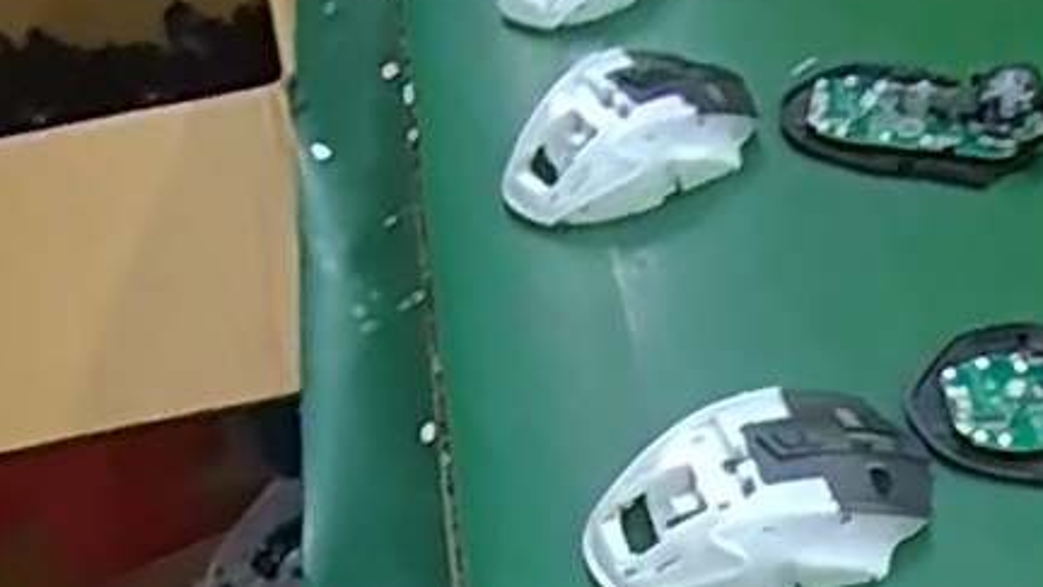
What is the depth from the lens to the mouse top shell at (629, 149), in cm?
58.2
